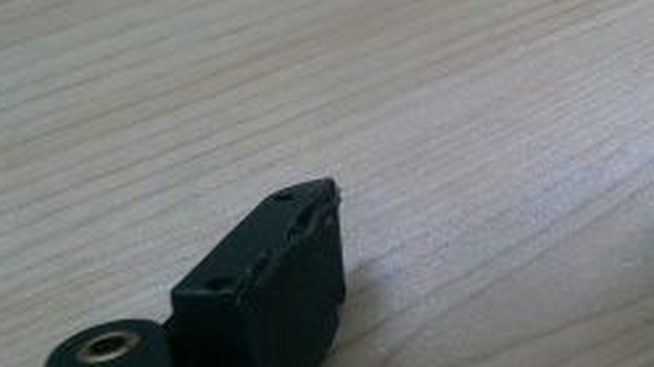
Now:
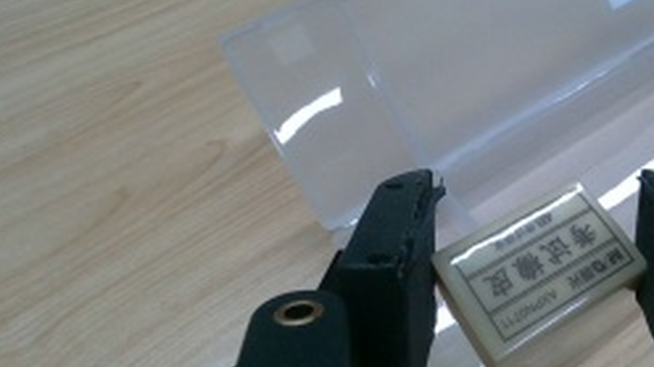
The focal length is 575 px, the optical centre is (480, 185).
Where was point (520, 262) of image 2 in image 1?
moved
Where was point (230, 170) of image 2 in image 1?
out of view
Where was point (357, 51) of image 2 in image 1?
out of view
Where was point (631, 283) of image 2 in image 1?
on the gripper
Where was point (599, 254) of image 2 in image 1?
moved
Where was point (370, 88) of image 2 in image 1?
out of view
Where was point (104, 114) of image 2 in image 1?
out of view
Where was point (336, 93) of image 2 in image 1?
out of view
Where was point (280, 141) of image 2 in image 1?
out of view
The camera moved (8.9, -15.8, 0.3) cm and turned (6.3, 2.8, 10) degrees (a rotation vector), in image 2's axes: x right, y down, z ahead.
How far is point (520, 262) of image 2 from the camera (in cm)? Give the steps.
Match in image 1: it moved, so can't triangulate
Depth ≈ 9.1 cm
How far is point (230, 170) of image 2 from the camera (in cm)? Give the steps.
Match in image 1: out of view, so can't triangulate
Depth ≈ 24.0 cm
